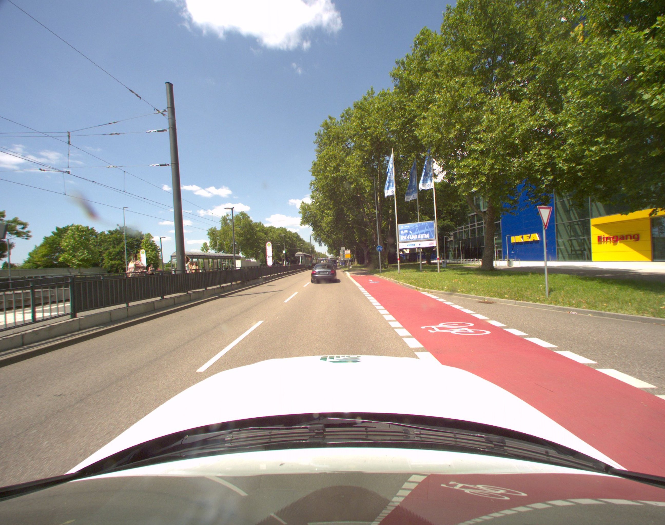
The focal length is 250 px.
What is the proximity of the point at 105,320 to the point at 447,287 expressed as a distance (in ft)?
39.5

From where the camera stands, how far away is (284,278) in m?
24.4

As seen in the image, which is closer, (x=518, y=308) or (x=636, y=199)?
(x=518, y=308)

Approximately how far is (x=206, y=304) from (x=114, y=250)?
83.0 metres

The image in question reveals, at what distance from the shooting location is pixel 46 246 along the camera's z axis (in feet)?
232

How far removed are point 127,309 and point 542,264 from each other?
40.6m

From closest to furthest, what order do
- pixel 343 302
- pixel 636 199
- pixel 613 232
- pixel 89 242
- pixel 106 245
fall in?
pixel 343 302, pixel 636 199, pixel 613 232, pixel 89 242, pixel 106 245

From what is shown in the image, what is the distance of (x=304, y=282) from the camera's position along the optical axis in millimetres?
18475

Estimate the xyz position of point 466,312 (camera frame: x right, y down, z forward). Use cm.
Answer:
(360, 142, 691)

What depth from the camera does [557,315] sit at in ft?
20.8

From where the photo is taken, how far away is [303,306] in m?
8.46

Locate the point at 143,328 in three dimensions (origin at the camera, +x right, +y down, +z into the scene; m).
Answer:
(-4.67, 1.61, 6.01)

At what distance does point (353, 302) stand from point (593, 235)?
36.3 meters

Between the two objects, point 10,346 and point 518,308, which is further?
point 518,308

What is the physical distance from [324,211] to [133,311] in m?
28.5

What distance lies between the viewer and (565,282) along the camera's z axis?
411 inches

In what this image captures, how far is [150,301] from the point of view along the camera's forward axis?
25.9 feet

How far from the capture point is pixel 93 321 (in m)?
5.90

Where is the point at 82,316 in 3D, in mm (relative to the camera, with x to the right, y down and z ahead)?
(-5819, 1252, 5678)

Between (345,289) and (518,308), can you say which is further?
(345,289)

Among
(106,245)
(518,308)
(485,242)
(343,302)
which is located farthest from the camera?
(106,245)

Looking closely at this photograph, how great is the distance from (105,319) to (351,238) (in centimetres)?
4708

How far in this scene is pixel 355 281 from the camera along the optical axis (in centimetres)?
1834
